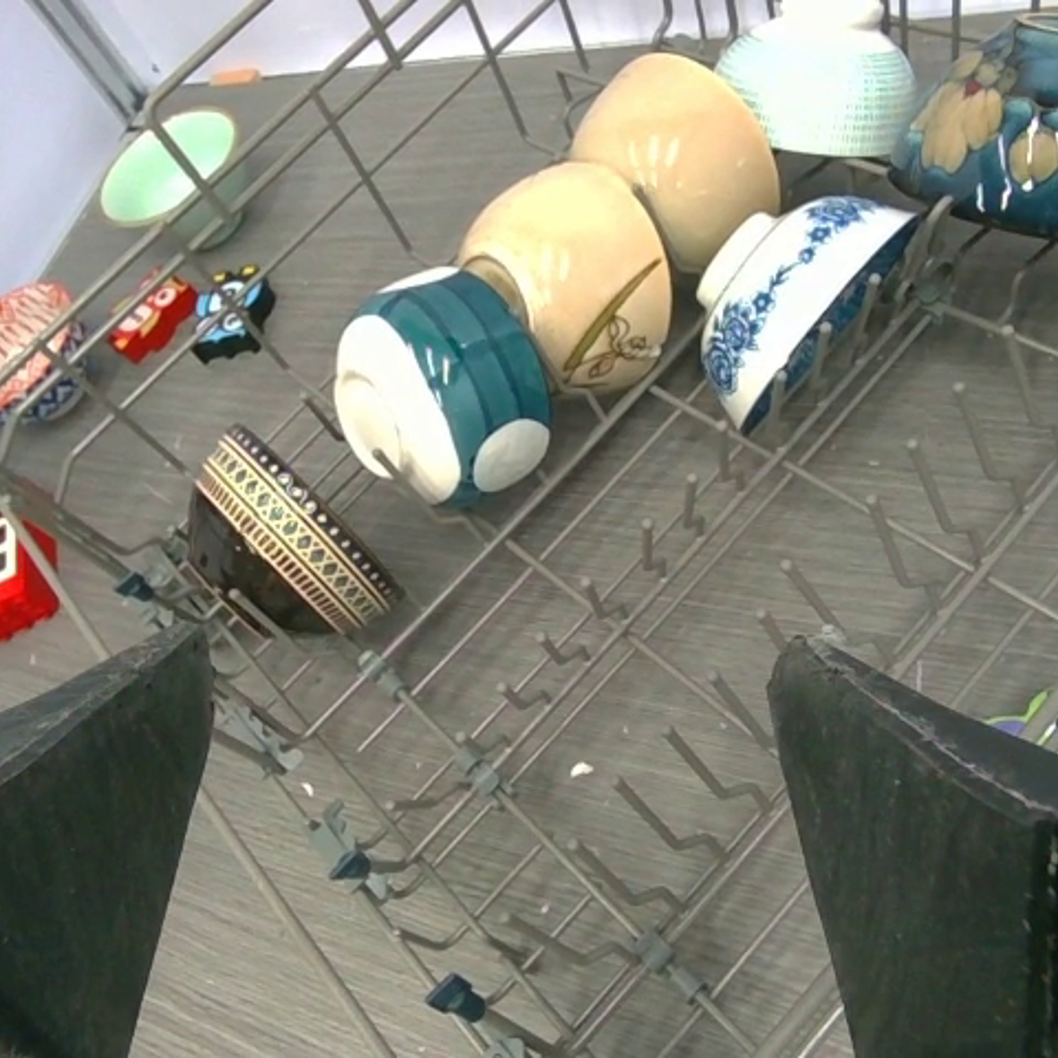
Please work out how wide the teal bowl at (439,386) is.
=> Approximately 10.0cm.
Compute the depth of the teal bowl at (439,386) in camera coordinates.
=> That's 40.7cm.
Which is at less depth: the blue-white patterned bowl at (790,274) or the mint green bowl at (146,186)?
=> The blue-white patterned bowl, I think.
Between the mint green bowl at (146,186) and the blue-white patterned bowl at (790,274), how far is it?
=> About 52.0cm, straight-line.
